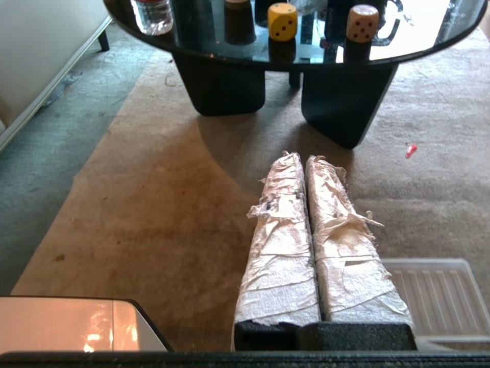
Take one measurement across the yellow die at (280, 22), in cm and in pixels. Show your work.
Physical span ≈ 5.2 cm
Edges: (267, 22), (297, 22)
Span in the image = 297 − 267 = 30 px
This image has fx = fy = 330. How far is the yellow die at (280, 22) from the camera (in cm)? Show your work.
Depth = focal length × physical span ÷ span in the image = 330 × 5.2 ÷ 30 = 57.2 cm
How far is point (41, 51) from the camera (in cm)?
93.0
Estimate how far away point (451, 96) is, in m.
1.22
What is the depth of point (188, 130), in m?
1.09
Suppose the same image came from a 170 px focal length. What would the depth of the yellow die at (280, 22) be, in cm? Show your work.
Depth = focal length × physical span ÷ span in the image = 170 × 5.2 ÷ 30 = 29.5 cm
